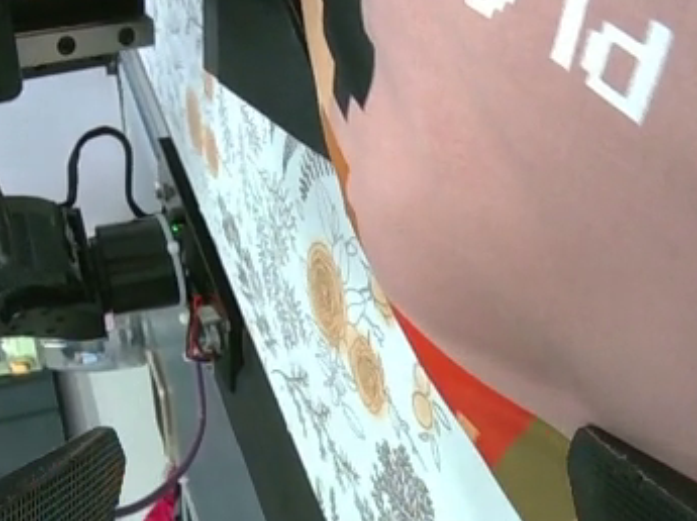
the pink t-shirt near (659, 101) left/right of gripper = right
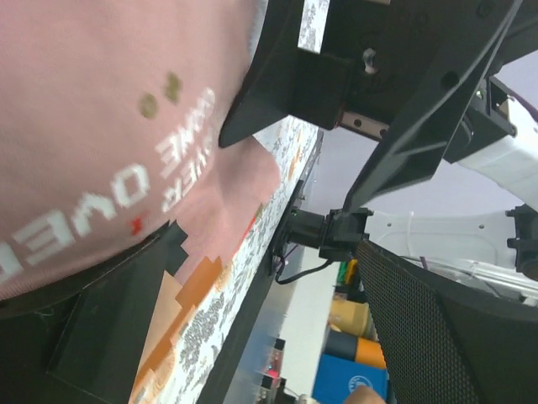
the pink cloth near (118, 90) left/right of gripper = left
